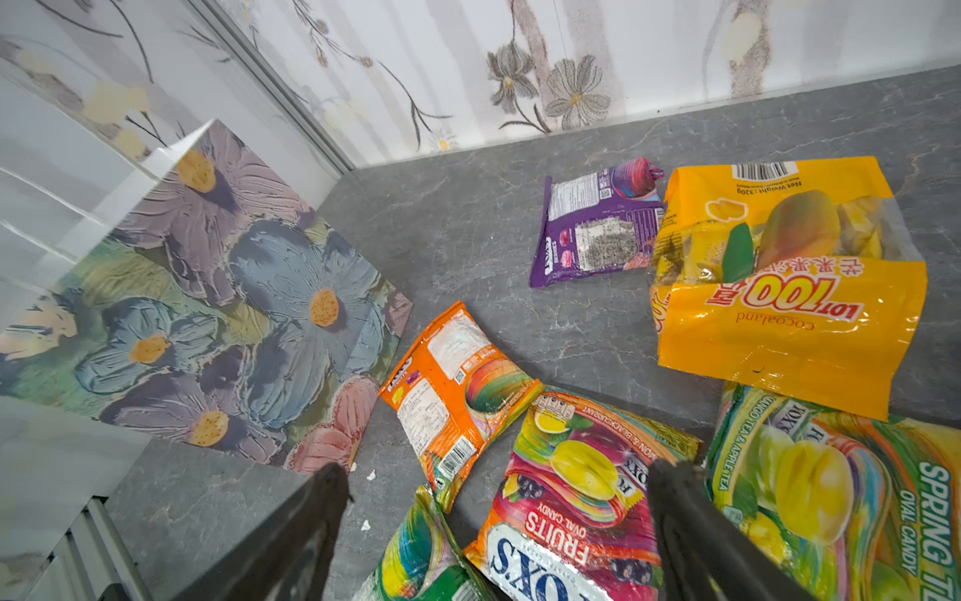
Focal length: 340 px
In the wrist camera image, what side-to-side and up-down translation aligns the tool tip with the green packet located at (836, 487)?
19.0 centimetres right; 8.8 centimetres down

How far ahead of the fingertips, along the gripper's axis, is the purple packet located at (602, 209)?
29.8 centimetres

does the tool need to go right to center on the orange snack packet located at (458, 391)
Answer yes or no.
no

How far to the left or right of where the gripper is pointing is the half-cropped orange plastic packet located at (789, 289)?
18.8 centimetres right

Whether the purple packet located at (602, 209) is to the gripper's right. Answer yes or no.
yes

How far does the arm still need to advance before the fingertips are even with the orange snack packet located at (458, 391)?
18.8 centimetres

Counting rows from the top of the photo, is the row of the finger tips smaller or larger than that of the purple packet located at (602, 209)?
larger

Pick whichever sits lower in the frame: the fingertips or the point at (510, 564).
the point at (510, 564)

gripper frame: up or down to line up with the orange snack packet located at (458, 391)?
down

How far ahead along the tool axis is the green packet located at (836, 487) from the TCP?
5.7 centimetres

